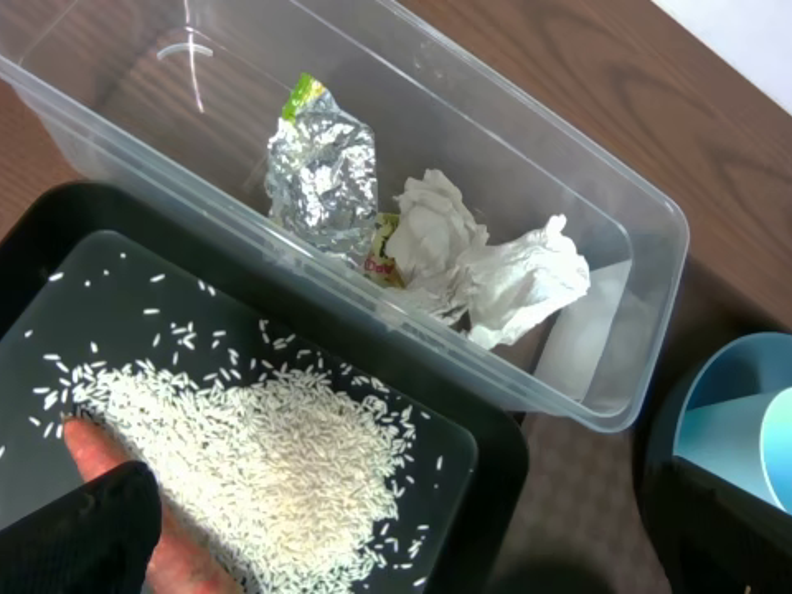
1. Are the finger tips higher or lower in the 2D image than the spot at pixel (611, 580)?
Higher.
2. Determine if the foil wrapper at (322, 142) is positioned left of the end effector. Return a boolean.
True
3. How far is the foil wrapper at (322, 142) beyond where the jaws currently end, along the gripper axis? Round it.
22 centimeters.
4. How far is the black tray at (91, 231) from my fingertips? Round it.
24 centimeters.
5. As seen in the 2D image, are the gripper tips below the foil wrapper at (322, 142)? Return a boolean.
True.
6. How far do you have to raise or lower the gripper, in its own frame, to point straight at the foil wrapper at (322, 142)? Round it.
2 centimeters up.
